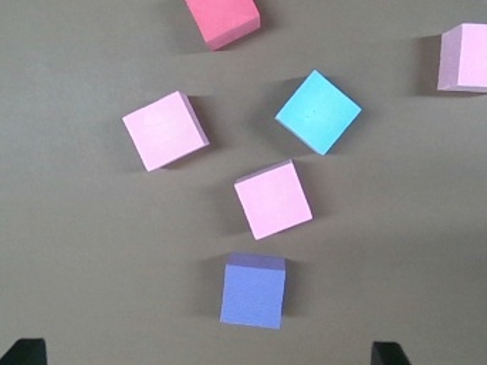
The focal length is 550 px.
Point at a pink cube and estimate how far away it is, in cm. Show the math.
Position in the image: (271, 195)
Edge pixels: (262, 171), (284, 229)
Apparent size = √((284 - 262)² + (229 - 171)²) = 62 px
Physical size ≈ 6.2 cm
Depth = focal length · physical size / apparent size = 550 · 6.2 / 62 = 55.0 cm
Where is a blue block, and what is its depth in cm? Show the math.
Position in the image: (318, 110)
Edge pixels: (294, 93), (341, 133)
Apparent size = √((341 - 294)² + (133 - 93)²) = 62 px
Physical size ≈ 6.1 cm
Depth = focal length · physical size / apparent size = 550 · 6.1 / 62 = 54.1 cm
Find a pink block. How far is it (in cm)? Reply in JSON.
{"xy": [225, 10], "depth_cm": 53.9}
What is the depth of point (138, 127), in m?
0.551
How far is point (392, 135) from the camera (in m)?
0.598
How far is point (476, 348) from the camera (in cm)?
60.9
